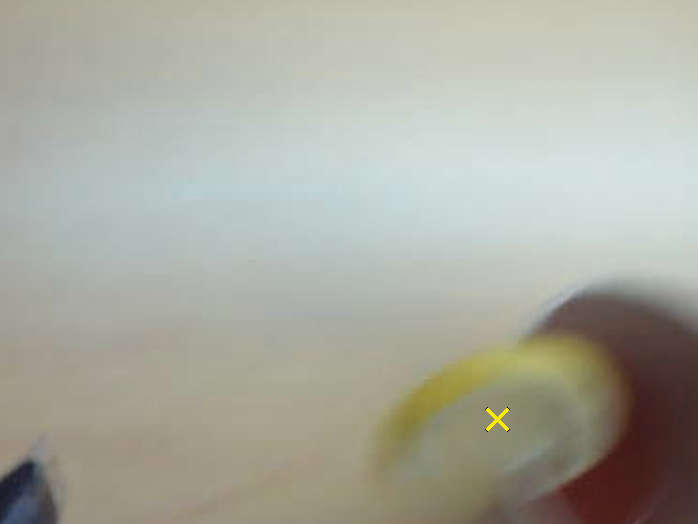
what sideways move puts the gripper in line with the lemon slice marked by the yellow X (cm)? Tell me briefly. Something like 1.7 centimeters to the right.
